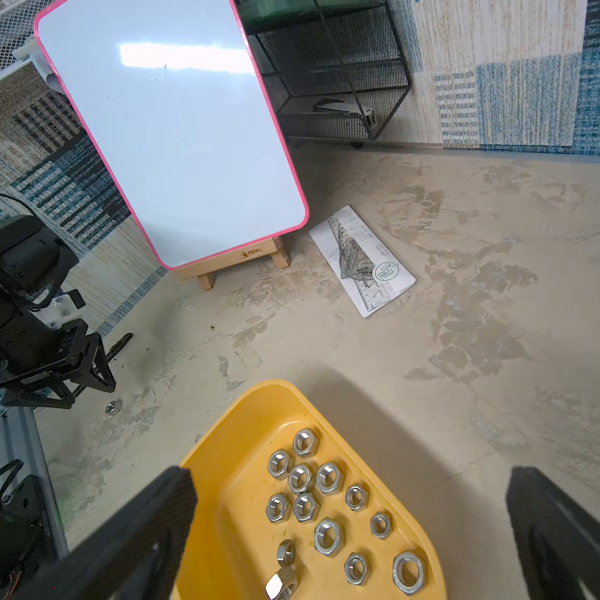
fingertips to the yellow tray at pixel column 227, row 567, forward component along the gripper's pointing direction only? Reply in plain English.
Answer: 110 mm from the fingertips.
Need to align with the yellow tray: what's my horizontal and vertical correction? Reply in plain English.
Answer: It needs 114 mm left and 258 mm down.
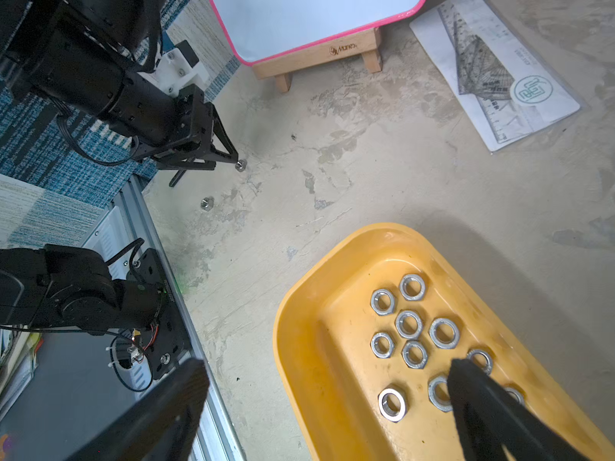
fingertips to the yellow tray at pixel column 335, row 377, forward component along the gripper's pointing direction only? Reply in plain English.
Answer: 110 mm from the fingertips.
Need to align with the yellow tray: what's my horizontal and vertical correction? Reply in plain English.
Answer: It needs 7 mm right and 155 mm down.
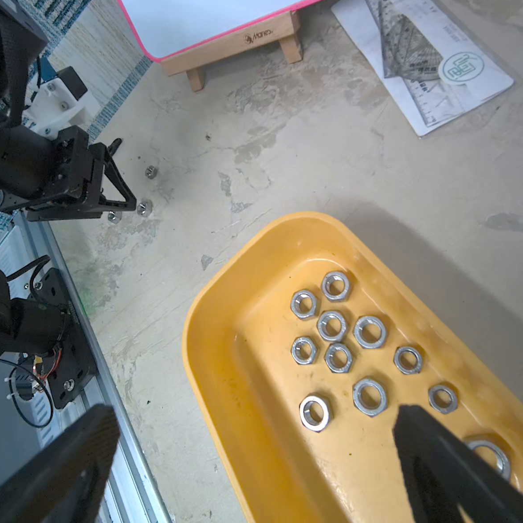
fingertips to the yellow tray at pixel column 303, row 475, forward component along the gripper's pointing direction only? Reply in plain English.
Answer: 76 mm from the fingertips.
Need to align with the yellow tray: what's my horizontal and vertical correction? Reply in plain English.
Answer: It needs 37 mm right and 163 mm down.
